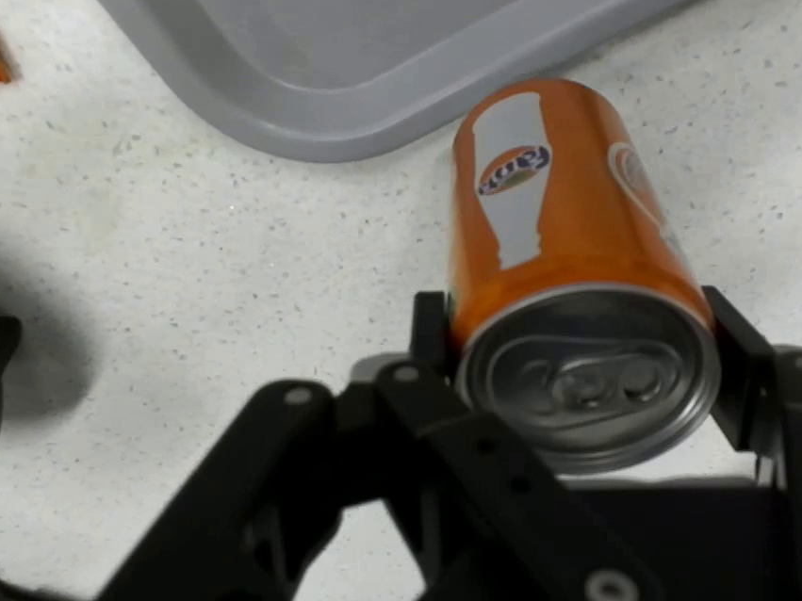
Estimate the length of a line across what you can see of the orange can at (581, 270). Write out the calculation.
Physical size ≈ 5.3 cm
Endpoints: (452, 332), (669, 229)
Size in the image = √((669 - 452)² + (332 - 229)²) = 240 px
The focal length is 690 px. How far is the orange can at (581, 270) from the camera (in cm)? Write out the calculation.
Distance from the camera = focal length · physical size / size in the image = 690 · 5.3 / 240 = 15.2 cm
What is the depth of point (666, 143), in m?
0.256
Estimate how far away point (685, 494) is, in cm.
9.2
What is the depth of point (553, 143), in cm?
17.2
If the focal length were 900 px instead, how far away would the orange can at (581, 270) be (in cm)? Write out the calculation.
Distance from the camera = focal length · physical size / size in the image = 900 · 5.3 / 240 = 19.9 cm
